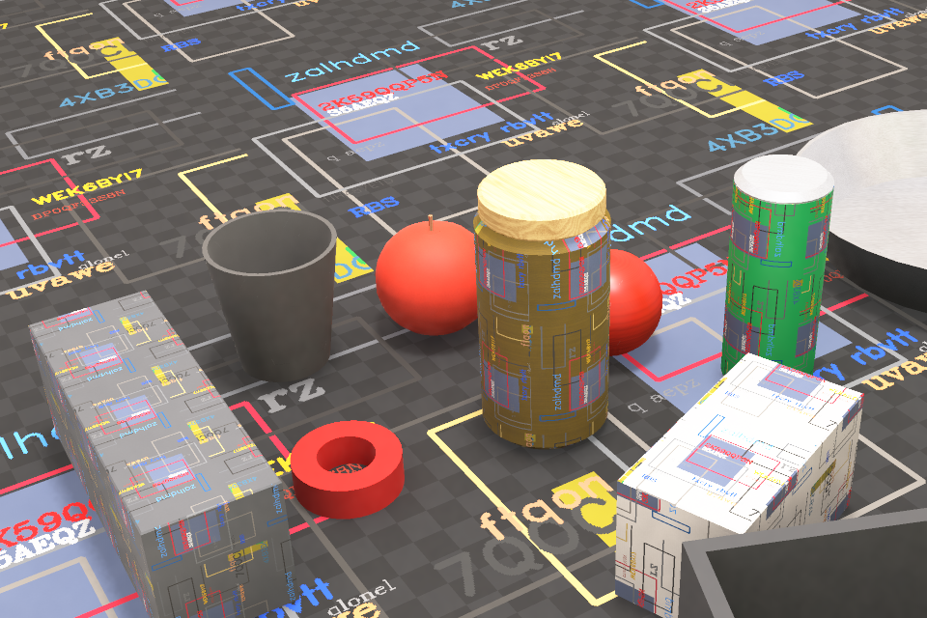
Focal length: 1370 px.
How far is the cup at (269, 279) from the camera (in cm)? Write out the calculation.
Physical span ≈ 10.5 cm
Edge pixels: (269, 210), (269, 380)
Span in the image = 380 - 210 = 170 px
Distance from the camera = focal length × physical span / span in the image = 1370 × 10.5 / 170 = 84.6 cm
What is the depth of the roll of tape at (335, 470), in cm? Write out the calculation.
Physical span ≈ 5.8 cm
Edge pixels: (292, 474), (402, 464)
Span in the image = √((402 - 292)² + (474 - 464)²) = 110 px
Distance from the camera = focal length × physical span / span in the image = 1370 × 5.8 / 110 = 72.2 cm
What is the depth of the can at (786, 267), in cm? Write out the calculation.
Physical span ≈ 5.1 cm
Edge pixels: (728, 263), (824, 270)
Span in the image = √((824 - 728)² + (270 - 263)²) = 96 px
Distance from the camera = focal length × physical span / span in the image = 1370 × 5.1 / 96 = 72.8 cm
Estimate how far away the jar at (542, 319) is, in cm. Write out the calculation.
Physical span ≈ 15.8 cm
Edge pixels: (542, 159), (542, 449)
Span in the image = 449 - 159 = 290 px
Distance from the camera = focal length × physical span / span in the image = 1370 × 15.8 / 290 = 74.6 cm
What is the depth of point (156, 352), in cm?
72.5
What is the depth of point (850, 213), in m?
0.961
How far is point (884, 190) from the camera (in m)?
0.988
